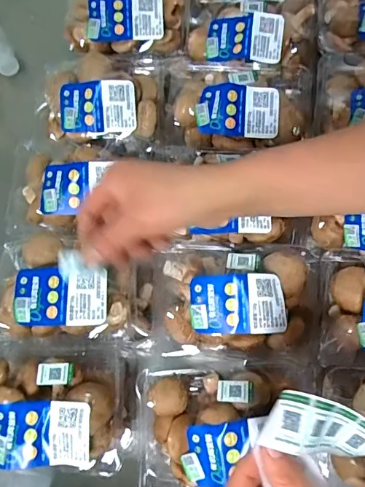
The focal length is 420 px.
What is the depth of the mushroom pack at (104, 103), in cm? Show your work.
Opposite edges: (44, 97), (162, 97)
Actual size ≈ 15.3 cm
Size in the image = 162 − 44 = 118 px
Depth = focal length × actual size / size in the image = 420 × 15.3 / 118 = 54.5 cm
